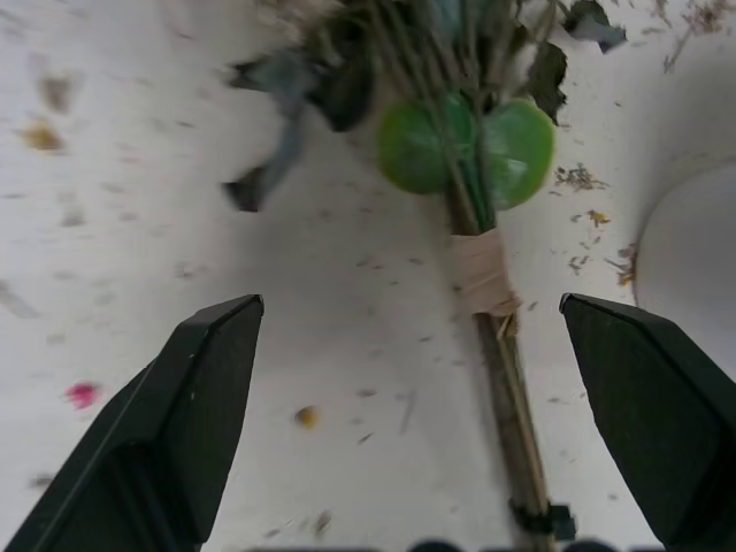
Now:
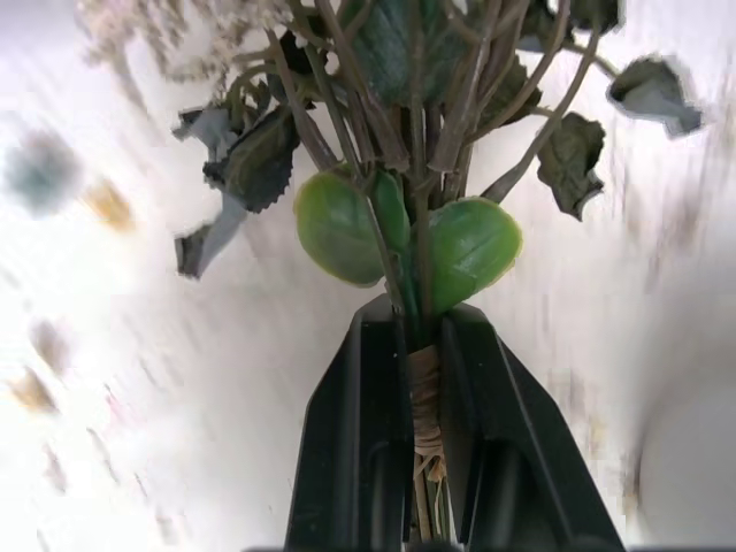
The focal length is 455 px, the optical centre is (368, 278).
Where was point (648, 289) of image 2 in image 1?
[664, 89]
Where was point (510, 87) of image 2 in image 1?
on the gripper
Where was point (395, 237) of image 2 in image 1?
moved
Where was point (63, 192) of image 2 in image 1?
out of view
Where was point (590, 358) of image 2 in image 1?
[602, 150]
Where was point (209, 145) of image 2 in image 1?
on the gripper
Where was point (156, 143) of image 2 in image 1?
out of view
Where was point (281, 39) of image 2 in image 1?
out of view
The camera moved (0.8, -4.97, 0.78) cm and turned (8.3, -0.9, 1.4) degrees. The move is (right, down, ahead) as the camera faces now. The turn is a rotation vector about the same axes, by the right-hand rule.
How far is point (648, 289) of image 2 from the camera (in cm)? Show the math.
In image 1: (664, 89)
Lens distortion: small
Corrected for the turn = (664, 89) rotated by (-8.3, 0.9, -1.4) degrees = (656, 154)
Disparity in y = 154 - 289 = -135 px
Pixels from centre = 154 - 278 = -124 px
Depth = (focal length * move down - pixels from centre * move ahead) / disparity = (455 * (-4.97) - (-124) * 0.78) / (-135) = (-2261.35 - (-96.72)) / (-135) = -2164.63 / (-135) = 16.0 cm
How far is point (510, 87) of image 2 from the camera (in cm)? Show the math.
In image 1: it moves with the camera, so can't triangulate
Depth by eye ≈ 8.2 cm
